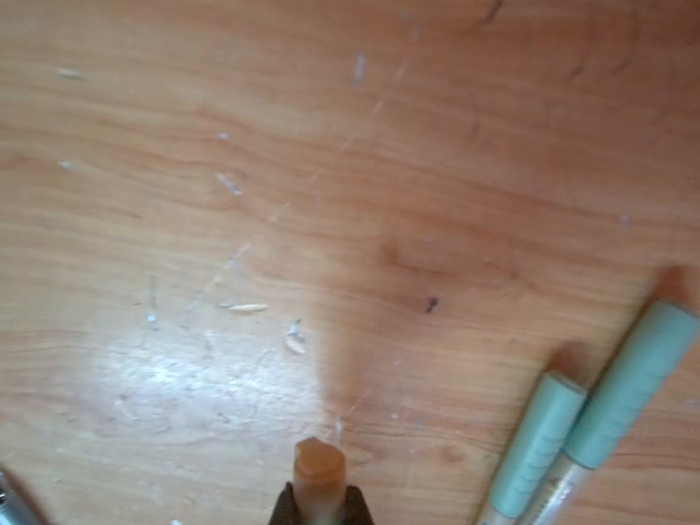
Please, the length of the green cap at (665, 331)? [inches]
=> 2.2in
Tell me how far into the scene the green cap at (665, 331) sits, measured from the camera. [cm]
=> 10.4cm
